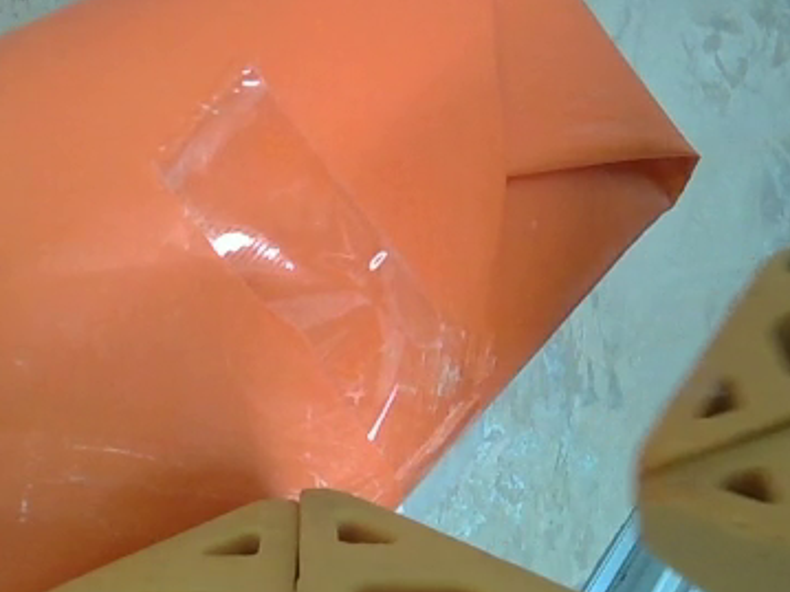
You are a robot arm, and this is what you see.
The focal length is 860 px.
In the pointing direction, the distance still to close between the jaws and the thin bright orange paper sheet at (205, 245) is 1.1 cm.
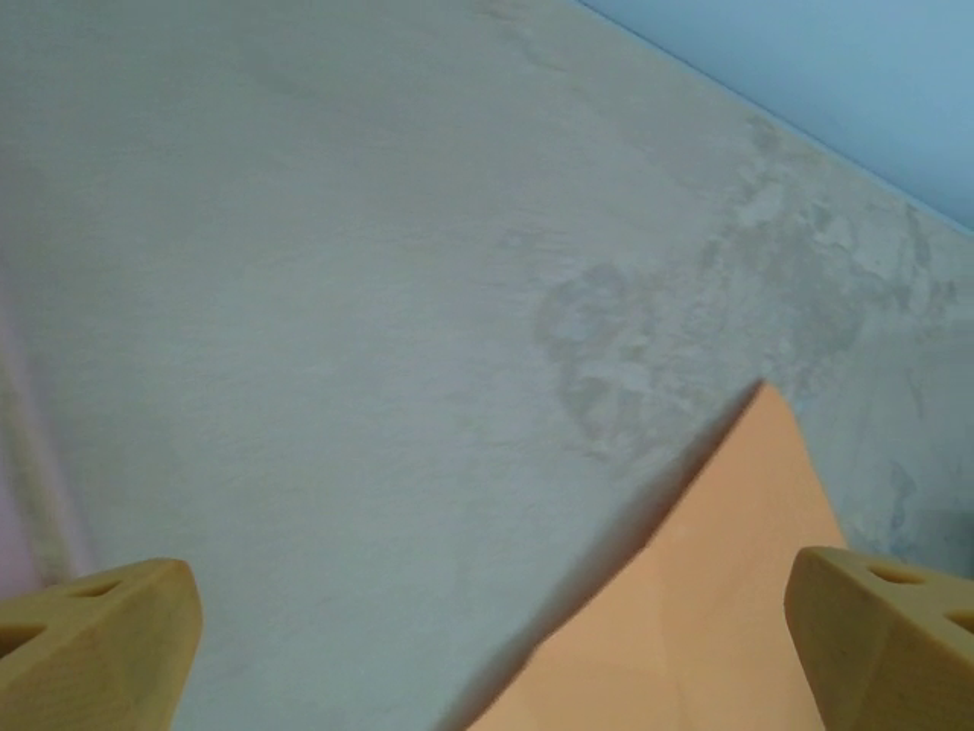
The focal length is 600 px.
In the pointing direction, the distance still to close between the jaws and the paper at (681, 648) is 10.2 cm.
